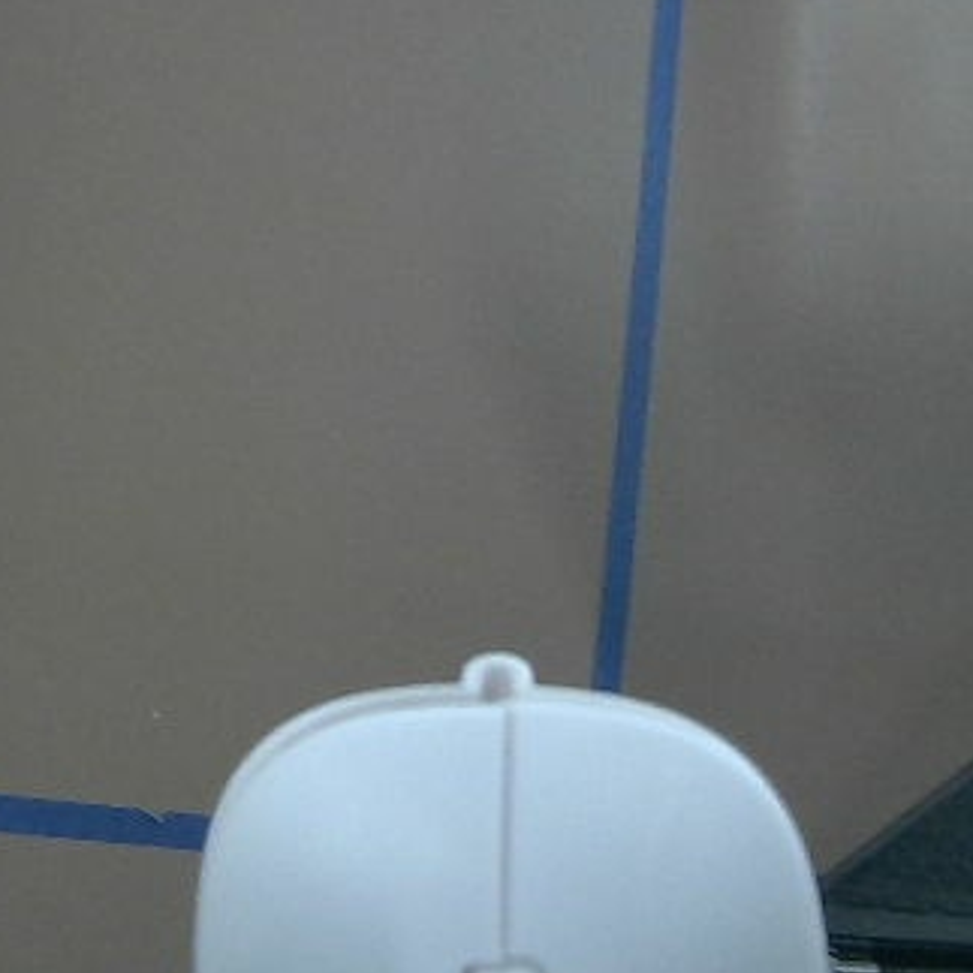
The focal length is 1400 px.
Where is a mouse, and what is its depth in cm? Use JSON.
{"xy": [510, 908], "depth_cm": 12.8}
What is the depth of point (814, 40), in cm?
50.6
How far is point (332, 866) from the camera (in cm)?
13.0
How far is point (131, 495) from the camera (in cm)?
41.0
